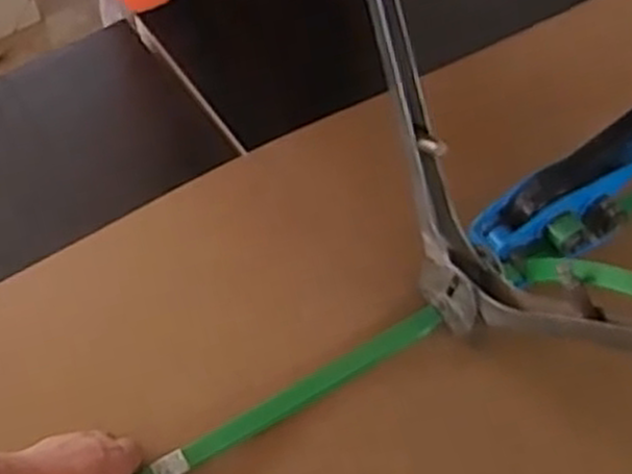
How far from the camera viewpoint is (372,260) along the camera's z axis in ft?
2.321

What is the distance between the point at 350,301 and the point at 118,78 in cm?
36.3

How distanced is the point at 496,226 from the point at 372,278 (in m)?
0.116

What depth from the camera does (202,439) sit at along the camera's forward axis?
604mm

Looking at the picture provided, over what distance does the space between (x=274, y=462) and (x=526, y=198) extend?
30.8 centimetres

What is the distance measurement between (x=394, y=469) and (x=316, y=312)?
0.469 feet

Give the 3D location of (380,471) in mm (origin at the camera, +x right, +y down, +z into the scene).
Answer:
(49, 181, 617)

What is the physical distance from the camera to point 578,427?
63.2 centimetres

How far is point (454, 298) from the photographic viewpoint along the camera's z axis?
0.643 m

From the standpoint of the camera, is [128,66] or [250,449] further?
[128,66]

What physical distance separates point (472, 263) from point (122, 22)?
19.47 inches

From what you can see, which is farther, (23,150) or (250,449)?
(23,150)

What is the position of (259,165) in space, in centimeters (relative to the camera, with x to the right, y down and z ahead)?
(-5.4, -6.7, 76.5)

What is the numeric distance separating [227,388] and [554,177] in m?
0.327

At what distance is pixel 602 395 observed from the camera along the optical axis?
0.644m

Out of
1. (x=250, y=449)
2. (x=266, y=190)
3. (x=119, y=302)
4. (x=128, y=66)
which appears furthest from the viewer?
(x=128, y=66)

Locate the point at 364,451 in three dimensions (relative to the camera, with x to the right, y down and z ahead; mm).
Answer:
(38, 168, 624)

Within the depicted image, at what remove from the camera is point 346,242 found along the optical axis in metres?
0.720

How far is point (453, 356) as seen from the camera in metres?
0.664

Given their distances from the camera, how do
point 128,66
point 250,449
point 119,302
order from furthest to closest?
point 128,66, point 119,302, point 250,449

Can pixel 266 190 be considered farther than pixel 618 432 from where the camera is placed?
Yes

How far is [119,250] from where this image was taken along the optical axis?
71.1 centimetres

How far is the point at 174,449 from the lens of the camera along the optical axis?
598 mm
